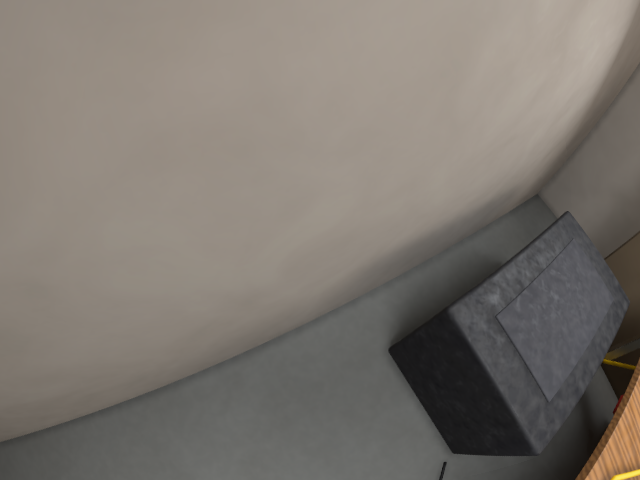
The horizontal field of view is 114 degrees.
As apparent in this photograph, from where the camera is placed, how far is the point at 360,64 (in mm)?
400

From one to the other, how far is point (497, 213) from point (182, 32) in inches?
83.17

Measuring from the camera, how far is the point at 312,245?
0.809 metres

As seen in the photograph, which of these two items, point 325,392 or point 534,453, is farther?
point 325,392

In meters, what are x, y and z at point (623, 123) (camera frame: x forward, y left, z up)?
(1.421, -2.117, 0.813)

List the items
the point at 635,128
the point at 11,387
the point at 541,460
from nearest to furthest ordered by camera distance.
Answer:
the point at 11,387
the point at 541,460
the point at 635,128

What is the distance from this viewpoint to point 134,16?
8.16 inches

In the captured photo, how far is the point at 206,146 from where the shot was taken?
38.9 centimetres

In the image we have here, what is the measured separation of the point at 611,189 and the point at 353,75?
8.163 feet

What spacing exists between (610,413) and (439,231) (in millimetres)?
1941

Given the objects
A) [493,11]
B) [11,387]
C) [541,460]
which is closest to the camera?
[493,11]

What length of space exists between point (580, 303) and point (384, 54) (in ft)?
4.360

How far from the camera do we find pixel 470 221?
160.8 centimetres

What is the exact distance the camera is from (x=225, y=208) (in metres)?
0.514

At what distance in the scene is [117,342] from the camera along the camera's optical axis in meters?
0.680

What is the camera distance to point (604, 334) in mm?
993

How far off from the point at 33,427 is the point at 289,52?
174.8cm

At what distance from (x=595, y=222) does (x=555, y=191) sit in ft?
1.441

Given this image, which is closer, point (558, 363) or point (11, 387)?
point (11, 387)

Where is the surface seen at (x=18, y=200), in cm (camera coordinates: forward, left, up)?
(26.6, 36.5, 4.8)

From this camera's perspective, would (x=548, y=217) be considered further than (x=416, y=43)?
Yes

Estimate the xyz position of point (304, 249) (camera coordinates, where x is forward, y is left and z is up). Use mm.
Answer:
(804, 39, -24)

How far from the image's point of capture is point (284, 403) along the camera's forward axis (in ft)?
4.179
